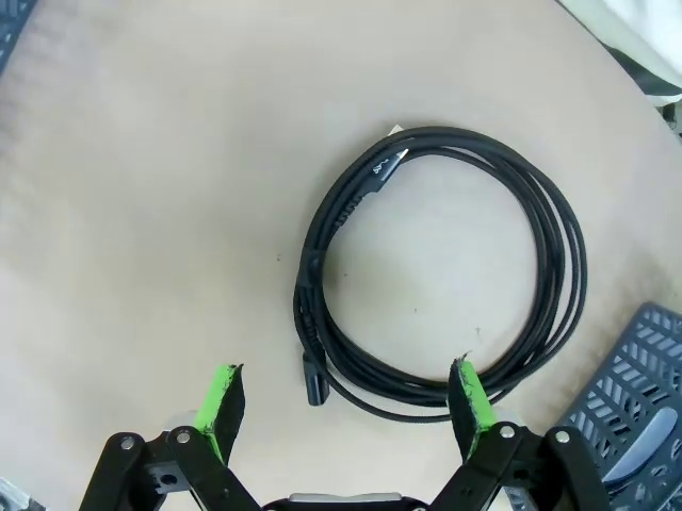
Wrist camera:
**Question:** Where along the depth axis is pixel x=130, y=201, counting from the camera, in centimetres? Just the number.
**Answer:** 19.1

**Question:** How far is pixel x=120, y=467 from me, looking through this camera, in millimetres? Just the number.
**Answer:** 74

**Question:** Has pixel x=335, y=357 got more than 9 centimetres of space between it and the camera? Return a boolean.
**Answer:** True

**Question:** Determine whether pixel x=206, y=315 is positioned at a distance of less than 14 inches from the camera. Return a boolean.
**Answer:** True

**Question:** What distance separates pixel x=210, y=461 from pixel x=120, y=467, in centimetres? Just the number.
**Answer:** 2.3

